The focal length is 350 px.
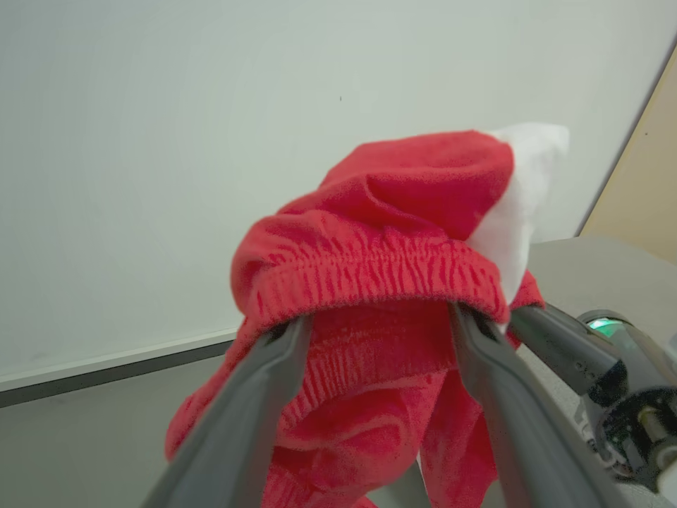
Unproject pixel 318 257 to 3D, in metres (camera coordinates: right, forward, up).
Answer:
(-0.005, 0.098, -0.001)

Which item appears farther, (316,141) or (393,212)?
(316,141)

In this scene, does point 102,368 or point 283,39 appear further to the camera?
point 102,368

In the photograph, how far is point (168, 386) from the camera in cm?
75.5

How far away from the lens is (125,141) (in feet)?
1.817

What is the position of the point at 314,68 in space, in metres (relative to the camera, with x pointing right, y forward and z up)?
(-0.042, 0.643, 0.339)

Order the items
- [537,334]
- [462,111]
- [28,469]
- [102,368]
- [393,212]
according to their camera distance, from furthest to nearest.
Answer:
[462,111] > [102,368] > [28,469] > [537,334] > [393,212]

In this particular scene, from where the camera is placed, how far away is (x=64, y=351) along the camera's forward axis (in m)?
0.641

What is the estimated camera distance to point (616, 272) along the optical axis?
2.483 ft

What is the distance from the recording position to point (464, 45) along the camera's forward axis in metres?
0.772

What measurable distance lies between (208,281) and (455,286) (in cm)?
70.4

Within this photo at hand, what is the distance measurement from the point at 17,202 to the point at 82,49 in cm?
23.4

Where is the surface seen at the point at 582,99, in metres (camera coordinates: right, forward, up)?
(0.818, 1.082, 0.523)

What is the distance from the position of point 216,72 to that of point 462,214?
59.1 centimetres

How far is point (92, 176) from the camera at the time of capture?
1.806 feet

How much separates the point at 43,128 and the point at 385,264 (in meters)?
0.605

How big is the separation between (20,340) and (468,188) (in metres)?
0.774

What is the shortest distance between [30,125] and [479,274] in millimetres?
629

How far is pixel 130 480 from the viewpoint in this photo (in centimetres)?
57.0

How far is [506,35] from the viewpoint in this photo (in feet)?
2.669

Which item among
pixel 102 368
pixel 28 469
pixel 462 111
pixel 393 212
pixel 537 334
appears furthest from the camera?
pixel 462 111

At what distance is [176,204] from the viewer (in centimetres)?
63.0

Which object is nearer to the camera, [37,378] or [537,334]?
[537,334]
